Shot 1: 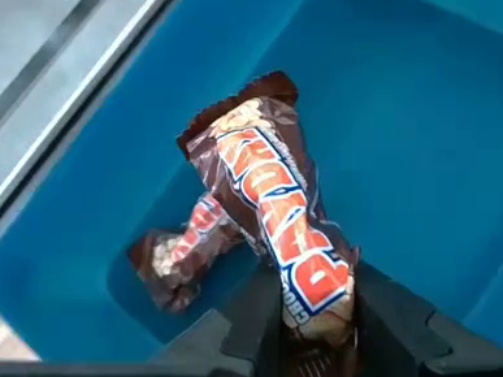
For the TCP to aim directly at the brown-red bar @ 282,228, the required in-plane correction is 1cm to the left and 2cm up.
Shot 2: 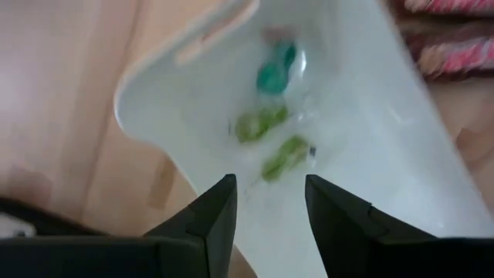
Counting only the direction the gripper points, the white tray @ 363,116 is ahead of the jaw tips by 10cm.
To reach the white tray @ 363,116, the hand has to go right.
